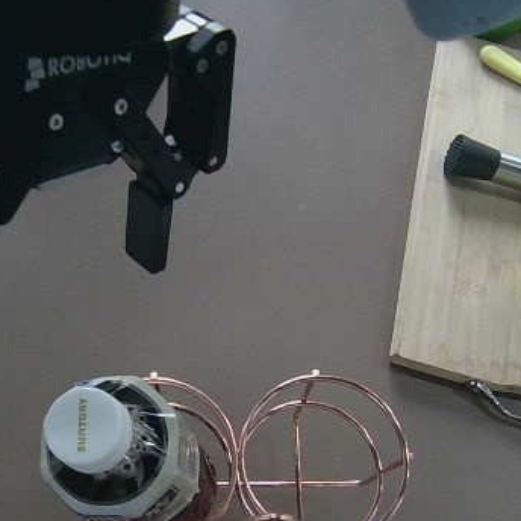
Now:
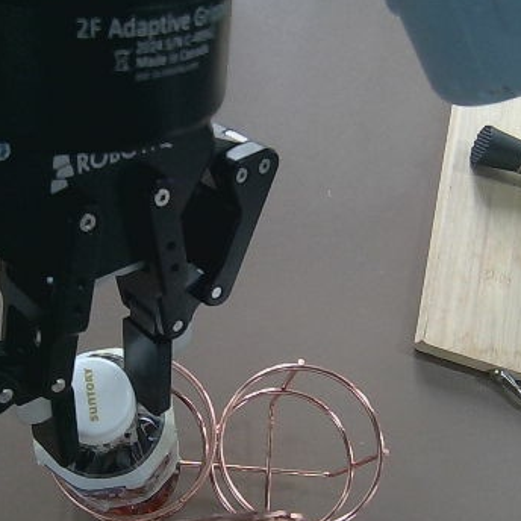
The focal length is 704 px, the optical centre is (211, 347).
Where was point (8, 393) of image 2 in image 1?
moved
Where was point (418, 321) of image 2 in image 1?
[393, 334]
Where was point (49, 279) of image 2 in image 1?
moved
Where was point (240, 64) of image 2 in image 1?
hidden
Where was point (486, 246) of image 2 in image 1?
[461, 256]
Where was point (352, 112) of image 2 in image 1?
[324, 124]
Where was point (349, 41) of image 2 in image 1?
[320, 53]
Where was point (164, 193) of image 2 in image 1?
moved
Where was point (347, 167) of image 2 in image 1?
[320, 179]
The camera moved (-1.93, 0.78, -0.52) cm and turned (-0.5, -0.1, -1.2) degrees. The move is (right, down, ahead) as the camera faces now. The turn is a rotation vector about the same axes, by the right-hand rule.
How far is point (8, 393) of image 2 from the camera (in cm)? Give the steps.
Same point in image 1: it moved, so can't triangulate
Estimated depth ≈ 24.9 cm
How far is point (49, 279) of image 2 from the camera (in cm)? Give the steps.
Same point in image 1: it moved, so can't triangulate
Estimated depth ≈ 22.6 cm
